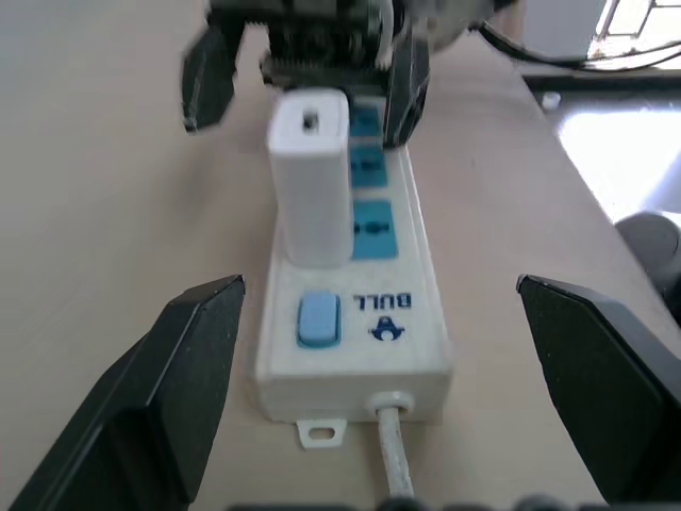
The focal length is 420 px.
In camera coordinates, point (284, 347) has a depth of twelve centimetres.
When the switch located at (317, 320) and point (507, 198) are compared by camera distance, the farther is point (507, 198).
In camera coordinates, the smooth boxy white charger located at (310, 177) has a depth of twelve centimetres.
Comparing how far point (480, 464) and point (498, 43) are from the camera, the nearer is point (480, 464).
